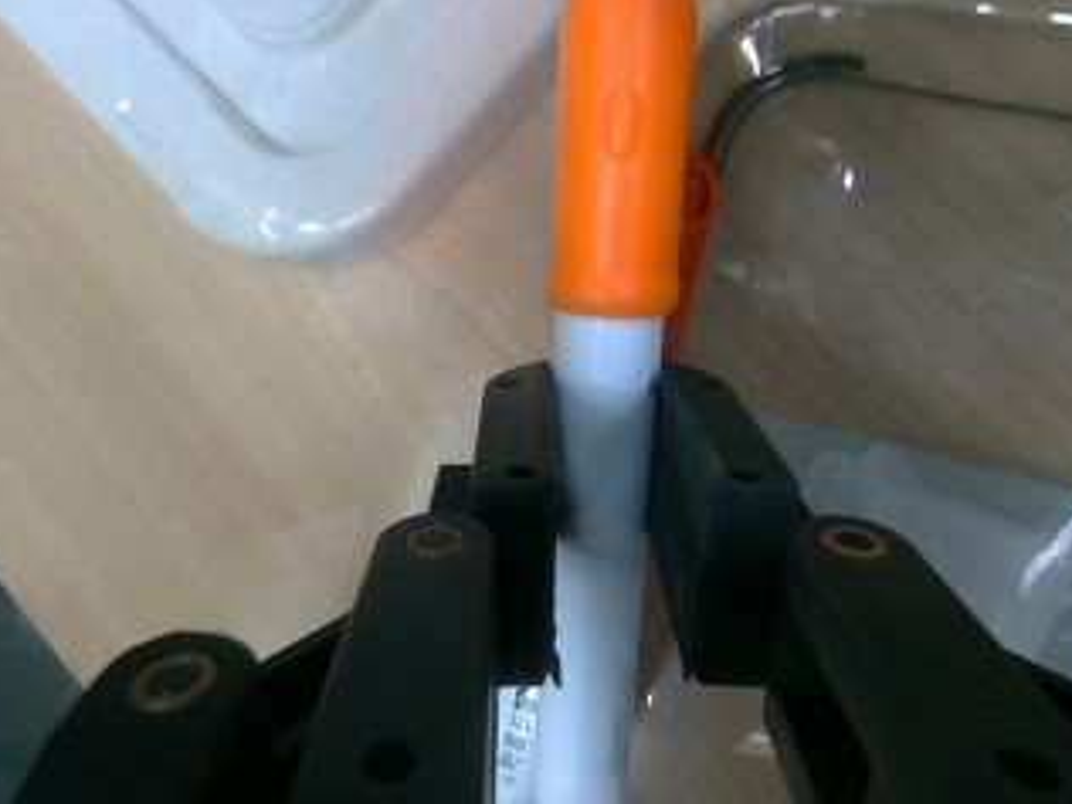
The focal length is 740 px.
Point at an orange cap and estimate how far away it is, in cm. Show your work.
Location: (632, 28)
Edge pixels: (563, 150), (685, 155)
Span in pixels = sqrt((685 - 563)^2 + (155 - 150)^2) = 122 px
Physical span ≈ 1.5 cm
Distance from the camera = focal length * physical span / span in pixels = 740 * 1.5 / 122 = 9.1 cm
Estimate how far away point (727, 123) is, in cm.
13.6
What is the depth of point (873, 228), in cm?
13.1
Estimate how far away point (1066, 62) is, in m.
0.12
